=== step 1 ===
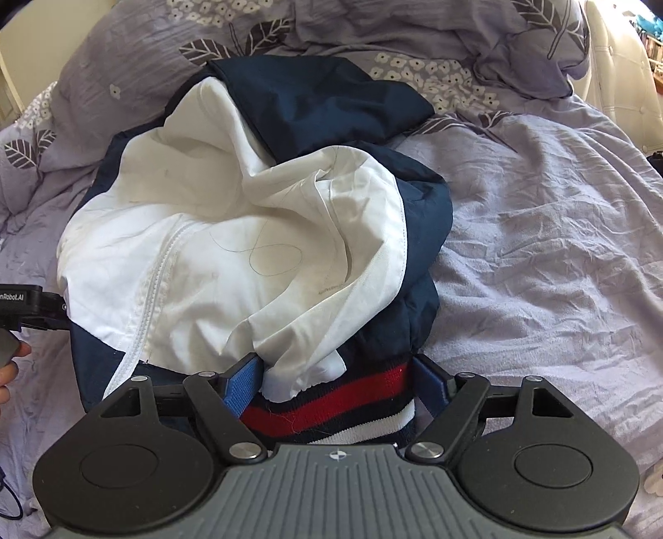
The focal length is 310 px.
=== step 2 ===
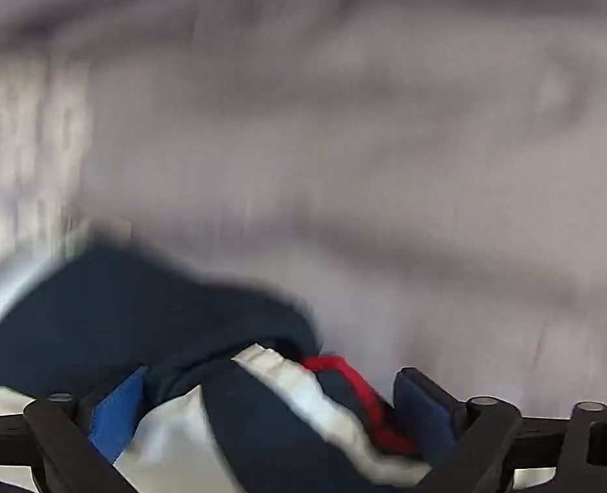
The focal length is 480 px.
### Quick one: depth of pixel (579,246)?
about 0.168m

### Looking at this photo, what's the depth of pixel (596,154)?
about 0.179m

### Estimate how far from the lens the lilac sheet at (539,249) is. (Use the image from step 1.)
about 0.168m

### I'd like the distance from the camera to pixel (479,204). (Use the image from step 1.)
about 0.202m

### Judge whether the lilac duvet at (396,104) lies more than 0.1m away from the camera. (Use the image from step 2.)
yes

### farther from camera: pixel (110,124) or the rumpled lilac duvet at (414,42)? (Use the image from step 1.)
pixel (110,124)

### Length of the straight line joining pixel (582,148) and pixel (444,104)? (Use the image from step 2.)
about 0.063m

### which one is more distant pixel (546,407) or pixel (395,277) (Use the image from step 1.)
pixel (395,277)

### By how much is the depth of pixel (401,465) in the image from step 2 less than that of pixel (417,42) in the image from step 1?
0.205m

